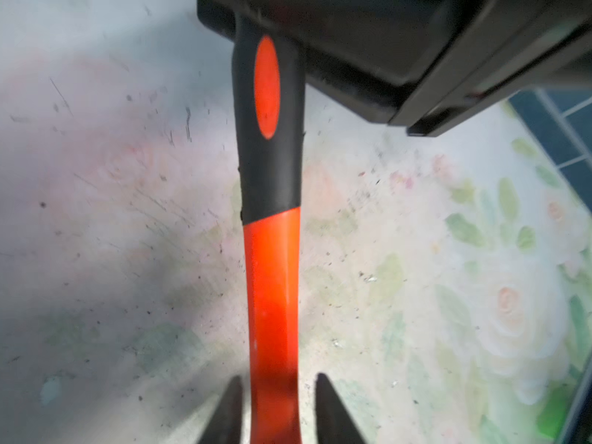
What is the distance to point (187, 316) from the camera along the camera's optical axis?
15.8 centimetres

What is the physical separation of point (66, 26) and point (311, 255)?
247mm

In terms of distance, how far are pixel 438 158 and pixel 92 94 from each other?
0.32 meters

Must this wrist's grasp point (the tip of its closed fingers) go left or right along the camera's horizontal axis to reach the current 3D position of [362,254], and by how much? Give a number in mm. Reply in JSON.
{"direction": "right", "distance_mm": 64}

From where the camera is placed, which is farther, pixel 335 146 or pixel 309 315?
pixel 335 146

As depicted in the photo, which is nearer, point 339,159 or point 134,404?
point 134,404

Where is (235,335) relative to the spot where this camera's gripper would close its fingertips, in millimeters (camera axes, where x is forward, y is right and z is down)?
(74, -36, 18)

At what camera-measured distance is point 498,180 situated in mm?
310

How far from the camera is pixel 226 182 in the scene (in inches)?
7.64

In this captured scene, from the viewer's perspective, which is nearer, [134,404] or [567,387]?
[134,404]

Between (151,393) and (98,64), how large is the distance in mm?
222

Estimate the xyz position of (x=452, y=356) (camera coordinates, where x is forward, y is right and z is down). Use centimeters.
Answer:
(22.3, 13.8, 11.2)

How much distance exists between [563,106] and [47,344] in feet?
1.93

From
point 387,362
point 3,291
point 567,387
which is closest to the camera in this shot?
point 3,291

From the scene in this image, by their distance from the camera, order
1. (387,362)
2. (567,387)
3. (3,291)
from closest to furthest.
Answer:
(3,291) < (387,362) < (567,387)

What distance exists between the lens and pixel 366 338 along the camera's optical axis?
0.655 feet

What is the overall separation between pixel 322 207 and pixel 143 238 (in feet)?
0.46

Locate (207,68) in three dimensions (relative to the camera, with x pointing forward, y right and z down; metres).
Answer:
(0.215, -0.077, -0.122)

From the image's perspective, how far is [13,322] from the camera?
0.13 m

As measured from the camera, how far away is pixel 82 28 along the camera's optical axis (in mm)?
187

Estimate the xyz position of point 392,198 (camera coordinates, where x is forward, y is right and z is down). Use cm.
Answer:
(24.8, 9.2, -2.0)

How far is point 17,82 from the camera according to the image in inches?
6.35

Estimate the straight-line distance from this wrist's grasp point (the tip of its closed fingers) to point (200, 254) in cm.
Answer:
10.7

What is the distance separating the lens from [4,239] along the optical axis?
0.443 ft

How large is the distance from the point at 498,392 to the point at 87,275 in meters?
0.34

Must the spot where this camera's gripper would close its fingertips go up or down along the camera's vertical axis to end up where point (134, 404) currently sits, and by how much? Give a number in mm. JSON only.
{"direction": "down", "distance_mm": 45}

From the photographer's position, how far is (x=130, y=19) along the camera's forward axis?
20.3cm
